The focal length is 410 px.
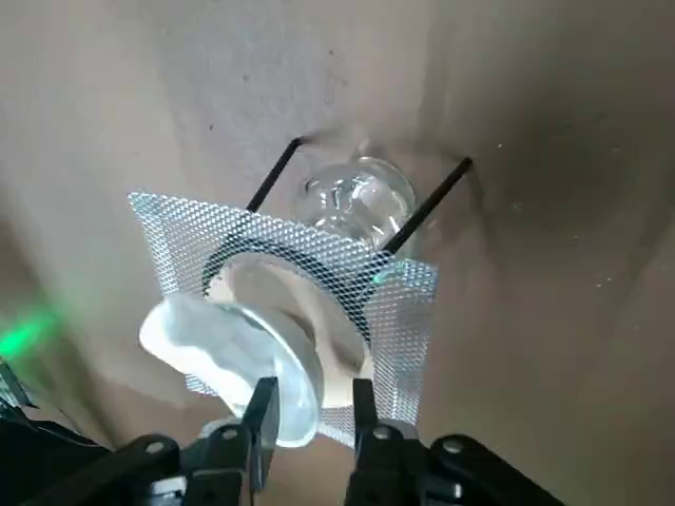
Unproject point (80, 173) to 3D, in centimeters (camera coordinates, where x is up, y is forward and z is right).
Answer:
(7.6, 38.0, -24.2)

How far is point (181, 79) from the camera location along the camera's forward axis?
11.01 inches

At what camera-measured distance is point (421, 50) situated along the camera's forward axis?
0.691 ft

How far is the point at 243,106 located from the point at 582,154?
20.5 centimetres

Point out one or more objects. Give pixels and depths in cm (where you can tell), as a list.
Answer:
- clear glass vessel [359, 201]
- wire mesh [403, 317]
- crucible [297, 371]: 15.3 cm

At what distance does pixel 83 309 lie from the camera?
0.533 metres

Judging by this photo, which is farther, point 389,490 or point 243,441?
point 243,441

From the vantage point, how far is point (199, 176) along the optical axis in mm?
322

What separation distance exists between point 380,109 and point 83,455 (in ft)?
3.209

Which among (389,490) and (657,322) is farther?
(657,322)

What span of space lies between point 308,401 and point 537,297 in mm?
178

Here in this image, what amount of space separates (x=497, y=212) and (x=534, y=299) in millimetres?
67

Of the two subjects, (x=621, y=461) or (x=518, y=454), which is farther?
(x=518, y=454)

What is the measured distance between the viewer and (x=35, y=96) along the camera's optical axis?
0.347m

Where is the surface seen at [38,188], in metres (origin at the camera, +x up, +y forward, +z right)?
(0.069, 0.421, -0.312)

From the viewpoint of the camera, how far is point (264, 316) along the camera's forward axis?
0.500 feet

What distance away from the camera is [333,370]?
16.9 centimetres

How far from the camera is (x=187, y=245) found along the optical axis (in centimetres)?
16.9
